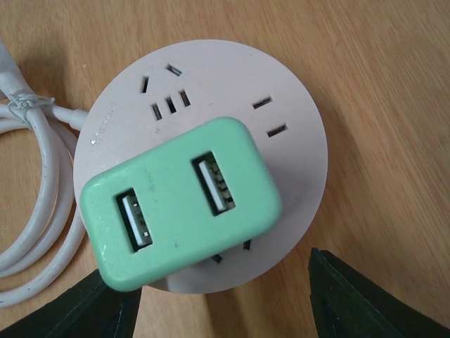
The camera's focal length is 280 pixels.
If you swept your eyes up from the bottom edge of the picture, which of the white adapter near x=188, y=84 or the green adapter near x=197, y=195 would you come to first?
The green adapter
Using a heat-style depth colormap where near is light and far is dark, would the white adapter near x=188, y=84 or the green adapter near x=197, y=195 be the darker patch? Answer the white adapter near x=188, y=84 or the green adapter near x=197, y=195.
The white adapter
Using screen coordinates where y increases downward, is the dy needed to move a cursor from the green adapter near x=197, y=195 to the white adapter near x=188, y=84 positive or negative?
Negative
